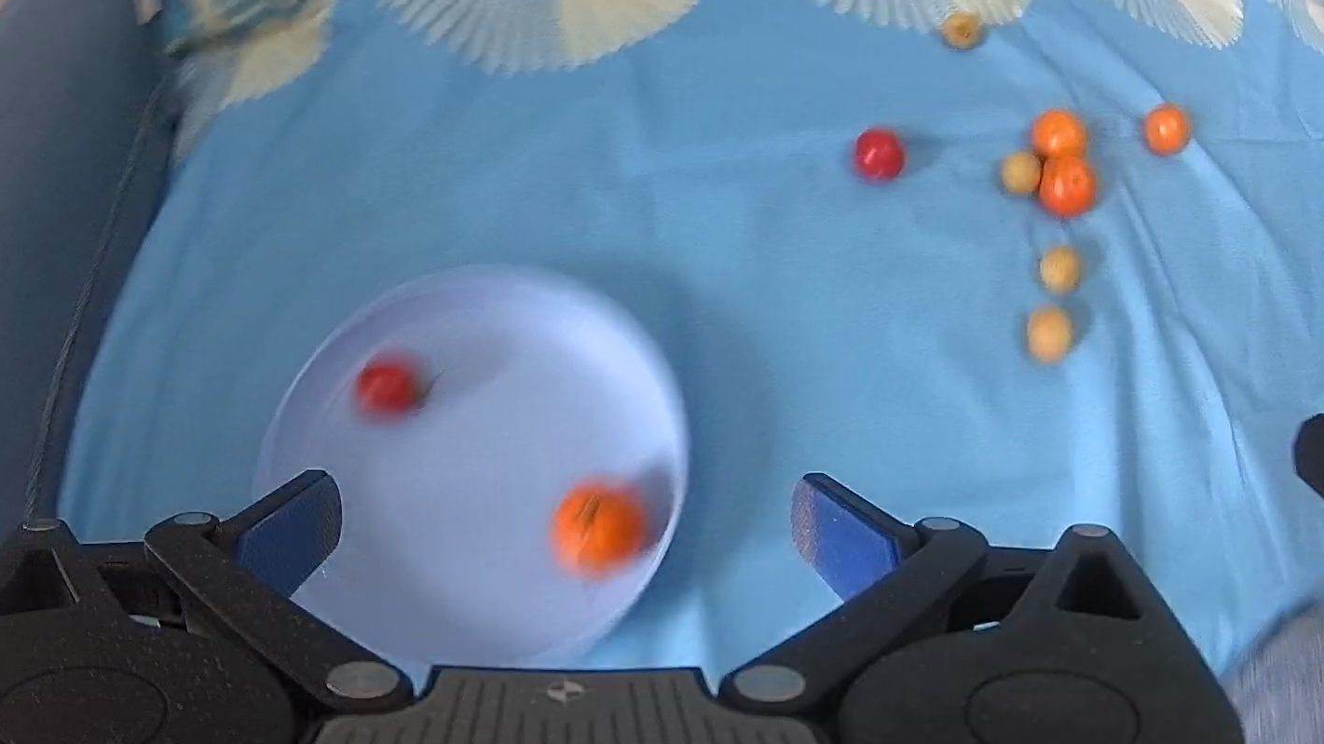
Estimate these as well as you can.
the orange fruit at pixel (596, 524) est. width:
4.2 cm.
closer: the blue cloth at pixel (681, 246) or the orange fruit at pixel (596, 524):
The orange fruit.
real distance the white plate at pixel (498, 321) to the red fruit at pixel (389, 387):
6.4 cm.
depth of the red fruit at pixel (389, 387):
31.9 cm.
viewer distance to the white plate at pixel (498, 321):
34.4 cm.
